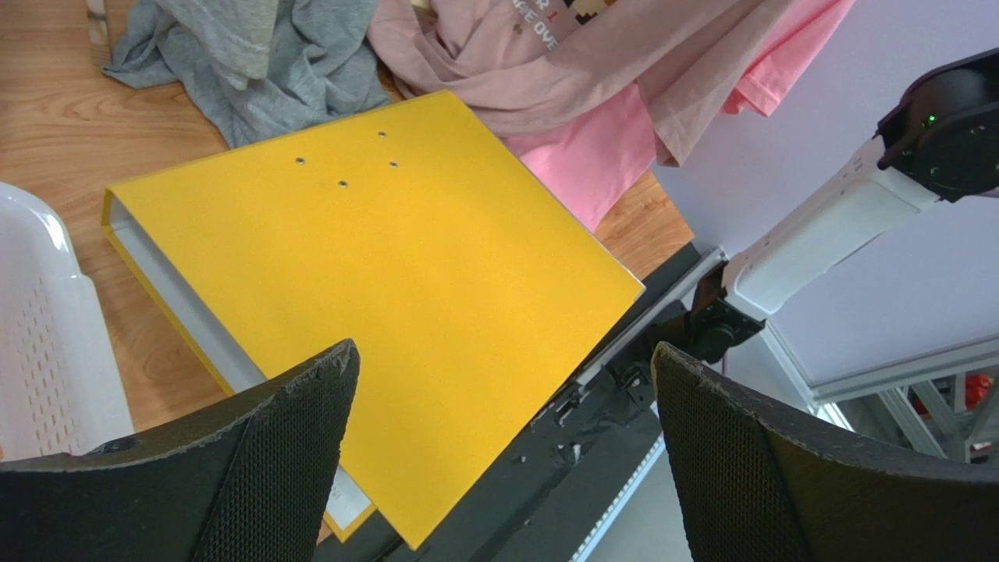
Which word, left or right, makes 'the yellow binder is not to the ___ of the gripper' false from the camera's view?
Answer:
left
With pixel x growing to the right, is the yellow binder's x-coordinate larger or smaller than the gripper's in the camera image?
Answer:
smaller
